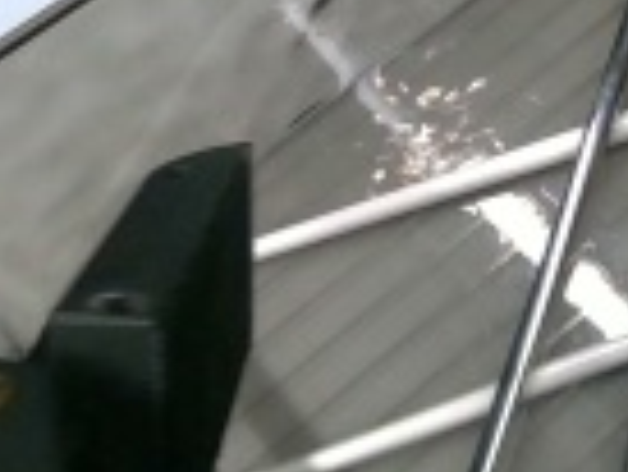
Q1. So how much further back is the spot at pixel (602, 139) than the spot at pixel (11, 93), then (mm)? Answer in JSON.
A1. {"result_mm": 37}

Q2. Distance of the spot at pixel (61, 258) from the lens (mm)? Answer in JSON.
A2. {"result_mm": 223}

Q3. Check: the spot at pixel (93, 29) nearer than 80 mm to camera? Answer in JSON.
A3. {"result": false}

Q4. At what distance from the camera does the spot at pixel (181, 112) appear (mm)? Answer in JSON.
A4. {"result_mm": 214}

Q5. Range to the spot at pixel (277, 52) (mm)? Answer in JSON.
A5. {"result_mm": 219}

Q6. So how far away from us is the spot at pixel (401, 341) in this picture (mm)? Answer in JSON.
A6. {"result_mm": 212}

